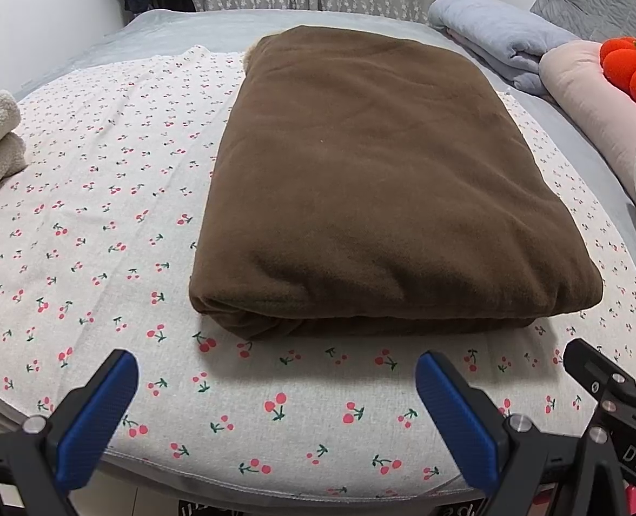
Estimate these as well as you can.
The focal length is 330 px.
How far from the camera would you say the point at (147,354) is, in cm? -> 17.3 centimetres.
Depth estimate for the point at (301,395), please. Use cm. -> 16.9 centimetres.
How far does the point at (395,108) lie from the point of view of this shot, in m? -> 0.210 metres.
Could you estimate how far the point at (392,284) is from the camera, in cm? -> 15.1 centimetres.
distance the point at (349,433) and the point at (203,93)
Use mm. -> 471 millimetres.
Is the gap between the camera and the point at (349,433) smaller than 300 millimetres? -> Yes.
